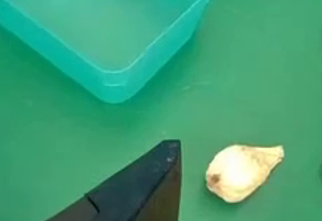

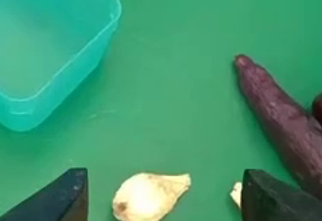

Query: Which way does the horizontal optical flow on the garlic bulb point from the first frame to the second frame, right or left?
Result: left
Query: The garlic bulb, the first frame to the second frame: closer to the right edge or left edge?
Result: left edge
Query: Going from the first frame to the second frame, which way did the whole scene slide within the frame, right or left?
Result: left
